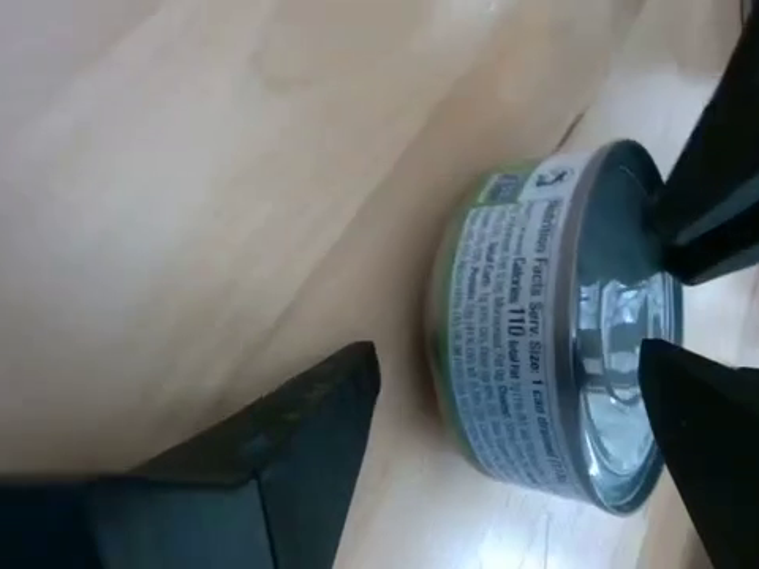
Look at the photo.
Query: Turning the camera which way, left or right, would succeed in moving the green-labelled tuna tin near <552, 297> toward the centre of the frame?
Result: right
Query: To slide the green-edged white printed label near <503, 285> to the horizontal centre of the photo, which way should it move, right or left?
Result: left
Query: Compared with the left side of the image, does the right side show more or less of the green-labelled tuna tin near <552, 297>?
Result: more
